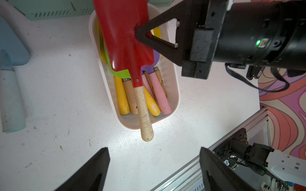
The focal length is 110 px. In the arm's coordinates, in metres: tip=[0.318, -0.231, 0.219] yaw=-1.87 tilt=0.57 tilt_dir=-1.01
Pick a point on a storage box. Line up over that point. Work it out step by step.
Storage box: pixel (174, 89)
Where the gripper would land: (125, 112)
Offset right in the image ≈ 0.122 m
Offset up in the image ≈ 0.052 m
Image right, in the arm's axes = (cos(yaw), sin(yaw)) = (cos(-1.87), sin(-1.87)) = (-0.295, -0.956)
Image up, in the arm's axes = (-sin(yaw), cos(yaw)) = (0.956, -0.295)
Move = offset right * image right + offset up * image up = 0.122 * (-0.295, -0.956) + 0.052 * (0.956, -0.295) = (0.014, -0.132) m
Goal = tip + move = (0.318, -0.231) + (0.014, -0.132) = (0.332, -0.363) m
Distance to move = sqrt(0.014^2 + (-0.132)^2) = 0.133 m
Already lined up (within 0.02 m)? 0.133 >= 0.02, so no
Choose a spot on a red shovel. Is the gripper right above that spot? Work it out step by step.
Red shovel: pixel (125, 41)
Where the gripper would land: (125, 112)
Offset right in the image ≈ -0.011 m
Offset up in the image ≈ 0.119 m
Image right, in the arm's axes = (cos(yaw), sin(yaw)) = (cos(-1.87), sin(-1.87)) = (-0.295, -0.956)
Image up, in the arm's axes = (-sin(yaw), cos(yaw)) = (0.956, -0.295)
Move = offset right * image right + offset up * image up = -0.011 * (-0.295, -0.956) + 0.119 * (0.956, -0.295) = (0.117, -0.025) m
Goal = tip + move = (0.318, -0.231) + (0.117, -0.025) = (0.435, -0.256) m
Distance to move = sqrt(0.117^2 + (-0.025)^2) = 0.120 m
Lined up (within 0.02 m)? 0.120 >= 0.02, so no
